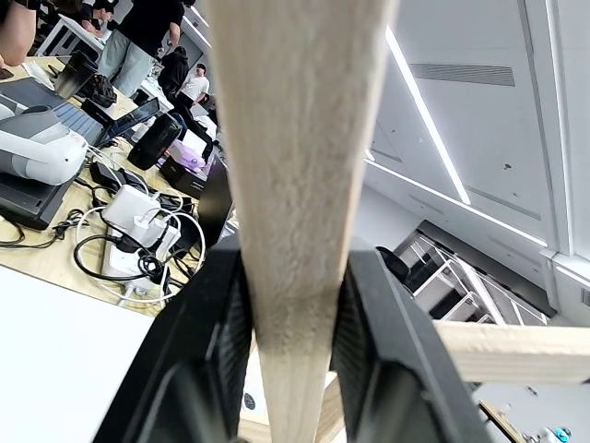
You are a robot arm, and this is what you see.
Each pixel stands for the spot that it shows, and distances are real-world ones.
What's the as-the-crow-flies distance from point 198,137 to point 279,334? 125.6cm
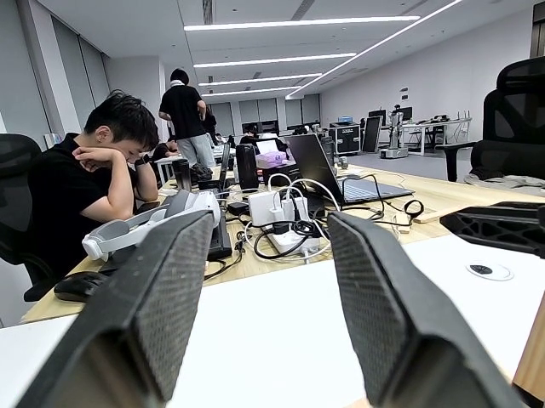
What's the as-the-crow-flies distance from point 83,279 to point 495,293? 62.4cm
